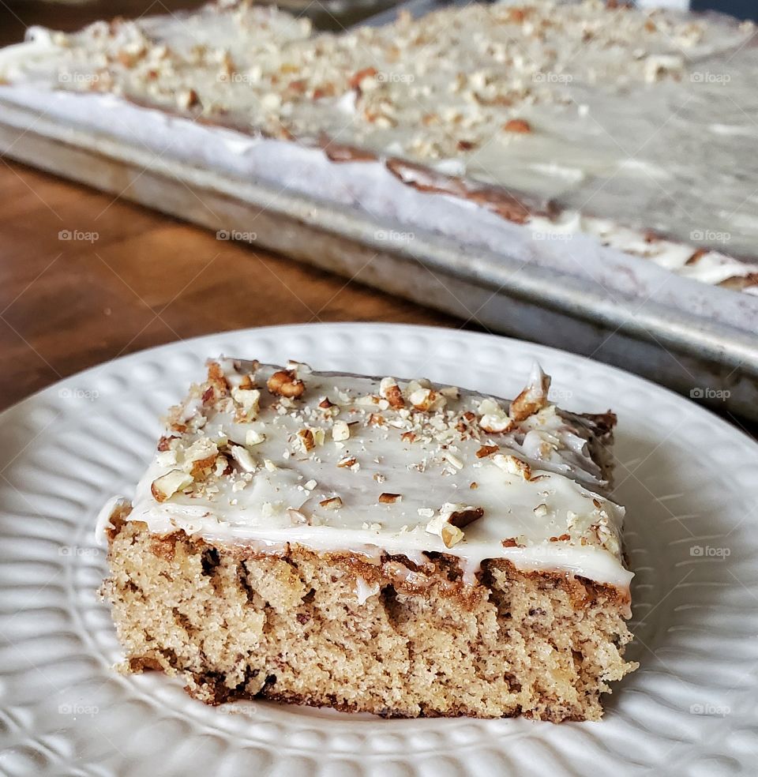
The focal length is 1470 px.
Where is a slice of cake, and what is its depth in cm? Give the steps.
Pixel: (374, 548)
Opposite edges: (98, 524), (631, 576)
Apparent span = √((631 − 98)² + (576 − 524)²) = 536 px
Actual span ≈ 8.0 cm
Distance from the camera = focal length × actual span ÷ apparent span = 1470 × 8.0 ÷ 536 = 21.9 cm
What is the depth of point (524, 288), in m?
0.31
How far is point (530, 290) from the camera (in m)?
0.31
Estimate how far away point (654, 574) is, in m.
0.24
